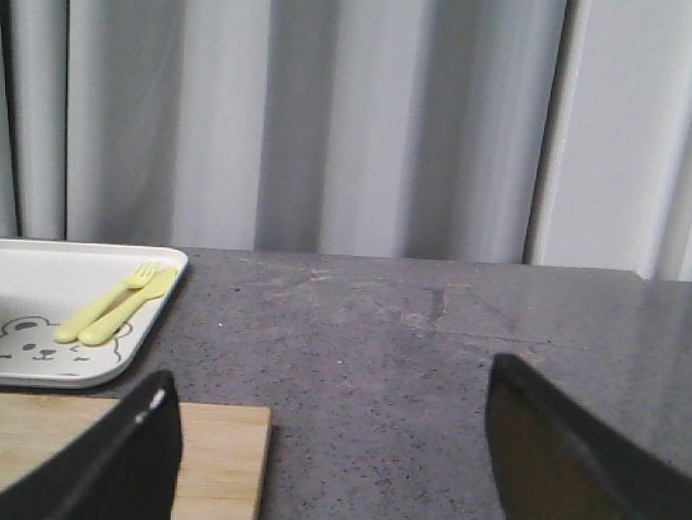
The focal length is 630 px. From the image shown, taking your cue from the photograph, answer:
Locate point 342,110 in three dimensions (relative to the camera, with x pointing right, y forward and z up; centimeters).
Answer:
(-0.4, 72.0, 17.3)

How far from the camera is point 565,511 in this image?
8.4 centimetres

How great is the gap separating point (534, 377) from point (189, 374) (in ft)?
1.340

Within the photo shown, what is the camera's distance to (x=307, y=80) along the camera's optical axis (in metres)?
0.707

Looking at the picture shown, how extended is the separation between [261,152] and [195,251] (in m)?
0.138

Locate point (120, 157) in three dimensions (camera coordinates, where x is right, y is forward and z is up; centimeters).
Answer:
(-26.5, 72.9, 12.1)

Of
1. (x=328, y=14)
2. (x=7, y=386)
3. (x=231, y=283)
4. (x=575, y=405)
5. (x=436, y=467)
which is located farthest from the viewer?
(x=328, y=14)

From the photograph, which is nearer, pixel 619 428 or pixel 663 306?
pixel 619 428

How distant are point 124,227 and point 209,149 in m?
0.147

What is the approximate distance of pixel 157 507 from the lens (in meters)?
0.097

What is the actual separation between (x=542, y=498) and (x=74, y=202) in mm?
730

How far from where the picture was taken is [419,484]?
1.264 feet

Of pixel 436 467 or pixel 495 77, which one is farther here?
pixel 495 77

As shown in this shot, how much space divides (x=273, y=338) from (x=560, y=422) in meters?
0.462

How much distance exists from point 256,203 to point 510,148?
30.0cm

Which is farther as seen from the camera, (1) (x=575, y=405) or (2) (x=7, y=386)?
(2) (x=7, y=386)

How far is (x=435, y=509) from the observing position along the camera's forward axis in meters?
0.367

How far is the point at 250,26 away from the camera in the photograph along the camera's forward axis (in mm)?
670

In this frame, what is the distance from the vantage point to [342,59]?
0.700m

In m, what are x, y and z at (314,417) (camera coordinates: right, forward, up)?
(-0.022, 0.439, -0.109)

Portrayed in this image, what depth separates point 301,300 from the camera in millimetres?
620

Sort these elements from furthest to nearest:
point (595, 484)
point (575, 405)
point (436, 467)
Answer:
point (436, 467) > point (575, 405) > point (595, 484)

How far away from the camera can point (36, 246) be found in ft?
2.213
